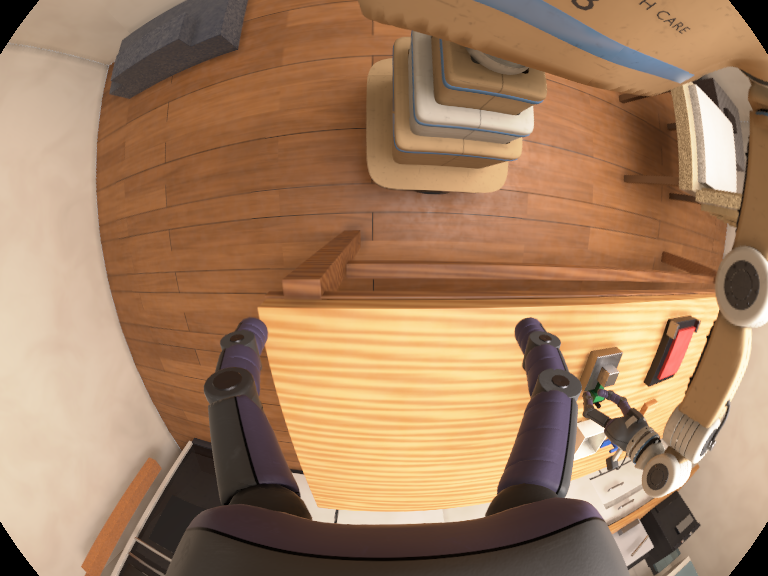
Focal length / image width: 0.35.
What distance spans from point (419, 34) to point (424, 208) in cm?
73.8

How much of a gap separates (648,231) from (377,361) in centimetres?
179.5

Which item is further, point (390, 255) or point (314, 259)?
point (390, 255)

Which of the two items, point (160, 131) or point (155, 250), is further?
point (155, 250)

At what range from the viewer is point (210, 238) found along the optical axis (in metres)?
1.124

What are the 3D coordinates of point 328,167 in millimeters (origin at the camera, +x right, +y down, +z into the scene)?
(-230, -499, 1029)

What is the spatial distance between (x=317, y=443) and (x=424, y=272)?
0.493m

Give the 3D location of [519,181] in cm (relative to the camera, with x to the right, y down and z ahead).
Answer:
(59.8, -47.0, 102.9)

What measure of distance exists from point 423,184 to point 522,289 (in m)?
0.721

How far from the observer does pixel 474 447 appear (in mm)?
526

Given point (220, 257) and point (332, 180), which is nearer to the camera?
point (332, 180)

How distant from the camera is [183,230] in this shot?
1108mm

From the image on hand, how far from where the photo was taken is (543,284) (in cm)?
118.1

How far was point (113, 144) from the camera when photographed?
0.909 metres

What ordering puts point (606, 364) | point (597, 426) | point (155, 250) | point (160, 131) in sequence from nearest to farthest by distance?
point (606, 364) < point (597, 426) < point (160, 131) < point (155, 250)

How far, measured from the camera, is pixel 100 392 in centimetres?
102.0

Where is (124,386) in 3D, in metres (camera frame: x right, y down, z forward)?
(-1.952, 0.741, 1.269)

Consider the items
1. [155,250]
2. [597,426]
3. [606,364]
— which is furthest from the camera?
[155,250]

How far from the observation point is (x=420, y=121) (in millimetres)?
458

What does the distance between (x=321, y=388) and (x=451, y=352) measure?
24.4cm

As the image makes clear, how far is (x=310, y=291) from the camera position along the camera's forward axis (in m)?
0.450

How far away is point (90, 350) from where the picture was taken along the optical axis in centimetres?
99.8

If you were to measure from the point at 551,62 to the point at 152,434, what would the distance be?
9.432 feet
